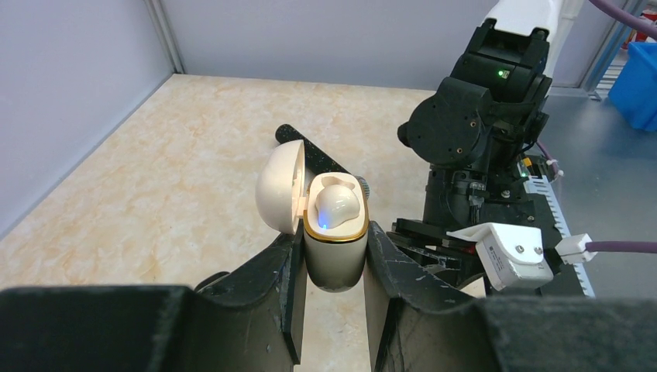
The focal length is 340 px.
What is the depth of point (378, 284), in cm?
8.8
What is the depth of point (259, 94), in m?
0.788
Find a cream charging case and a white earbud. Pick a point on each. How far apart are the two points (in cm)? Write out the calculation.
Cream charging case: pixel (336, 244), depth ~ 10.4 cm
White earbud: pixel (336, 203), depth ~ 10.9 cm
Difference across the image ~ 1.3 cm
Depth difference = 10.9 - 10.4 = 0.5 cm
Distance = sqrt(difference across the image**2 + depth difference**2) = sqrt(1.3**2 + 0.5**2) = 1.4 cm
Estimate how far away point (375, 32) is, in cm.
77.6
